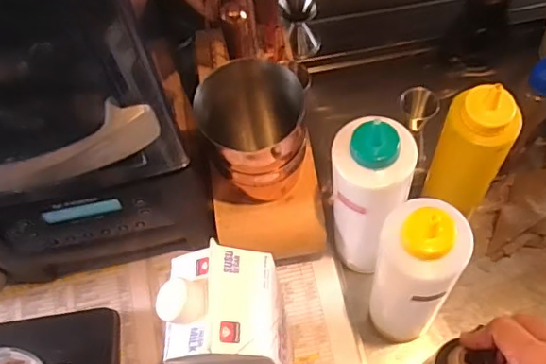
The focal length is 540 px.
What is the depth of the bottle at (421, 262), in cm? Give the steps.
Endpoints: (453, 206), (378, 333)
Actual span ≈ 12.9 cm
Span in the image = √((453 - 378)² + (333 - 206)²) = 147 px
Depth = focal length · actual span / span in the image = 540 · 12.9 / 147 = 47.4 cm
